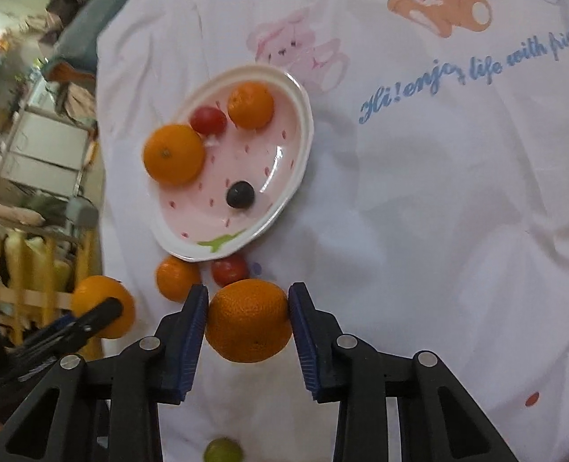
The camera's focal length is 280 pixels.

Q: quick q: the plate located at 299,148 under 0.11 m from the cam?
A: no
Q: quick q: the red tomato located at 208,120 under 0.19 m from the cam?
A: no
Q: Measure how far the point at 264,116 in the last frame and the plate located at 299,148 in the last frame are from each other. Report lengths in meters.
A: ~0.051 m
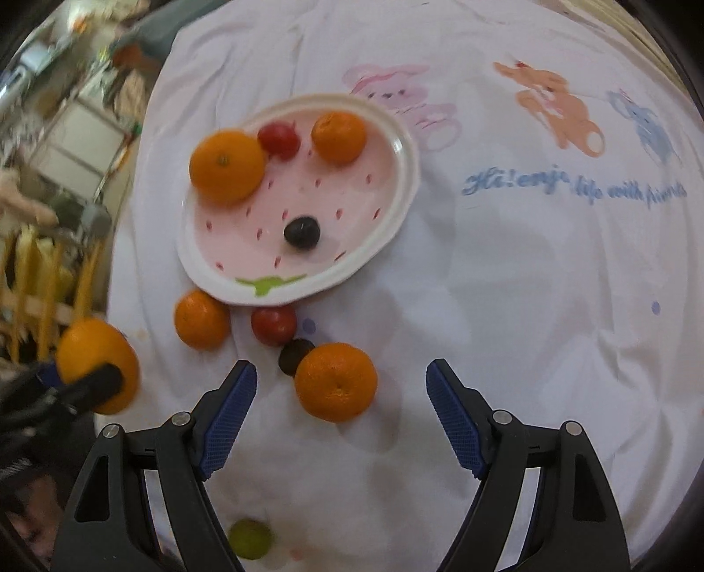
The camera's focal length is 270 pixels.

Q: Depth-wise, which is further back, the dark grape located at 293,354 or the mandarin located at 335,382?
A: the dark grape
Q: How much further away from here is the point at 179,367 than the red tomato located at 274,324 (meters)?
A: ~0.027 m
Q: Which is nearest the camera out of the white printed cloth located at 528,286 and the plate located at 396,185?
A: the white printed cloth
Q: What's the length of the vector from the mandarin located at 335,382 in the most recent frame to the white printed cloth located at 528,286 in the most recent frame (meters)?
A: ~0.120 m
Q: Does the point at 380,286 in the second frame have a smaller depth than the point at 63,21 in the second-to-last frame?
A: yes
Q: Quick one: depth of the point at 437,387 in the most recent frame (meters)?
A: ~0.100 m
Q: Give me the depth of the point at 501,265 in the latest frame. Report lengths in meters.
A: ~0.138 m
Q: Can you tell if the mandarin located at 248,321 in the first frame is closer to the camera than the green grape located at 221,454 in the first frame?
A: yes
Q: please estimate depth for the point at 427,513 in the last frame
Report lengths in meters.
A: ~0.108 m
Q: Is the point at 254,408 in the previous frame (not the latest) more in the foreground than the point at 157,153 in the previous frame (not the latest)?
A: yes
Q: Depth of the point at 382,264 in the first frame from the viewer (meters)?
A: ~0.157 m
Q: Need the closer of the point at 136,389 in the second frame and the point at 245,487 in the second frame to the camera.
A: the point at 136,389 in the second frame
